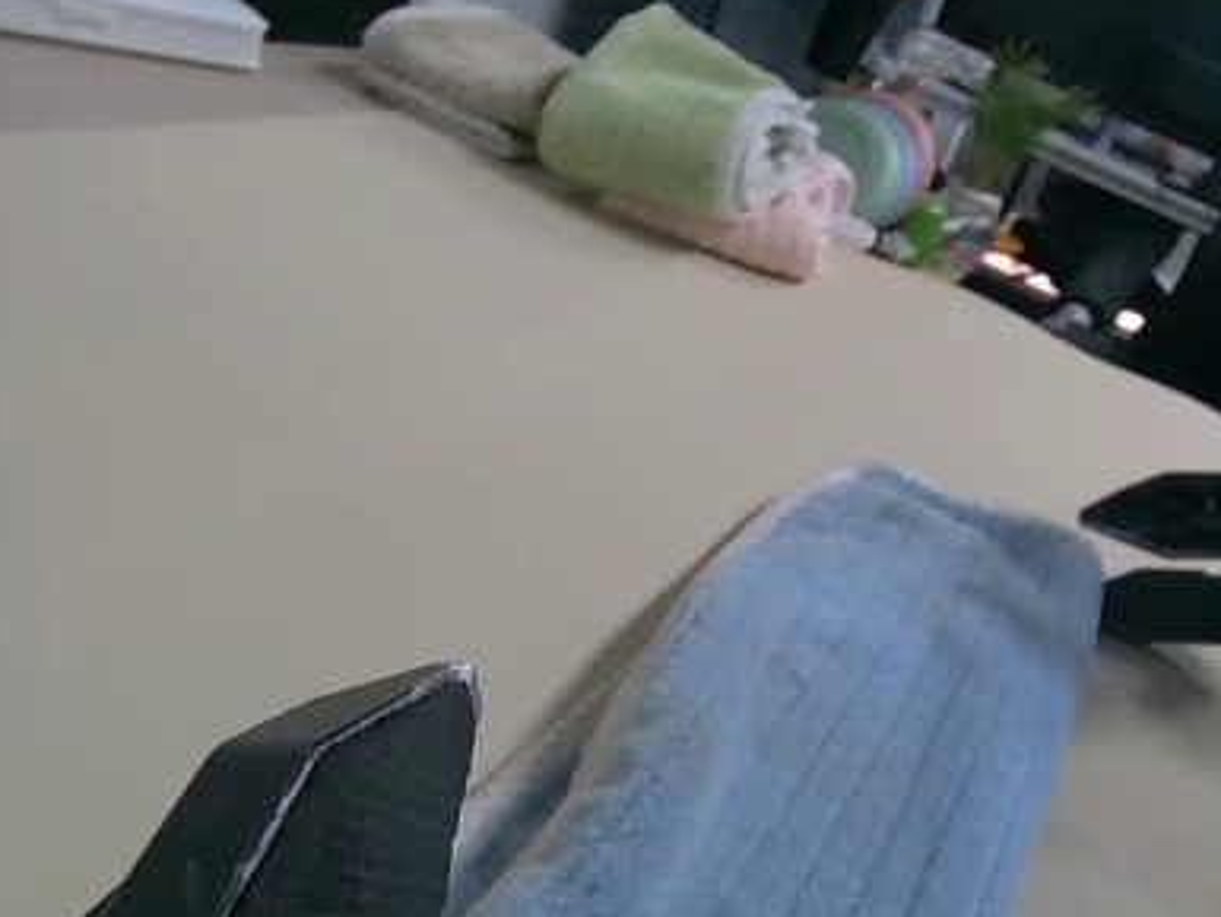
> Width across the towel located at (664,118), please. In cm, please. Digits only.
12.3
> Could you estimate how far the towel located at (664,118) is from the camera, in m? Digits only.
0.648
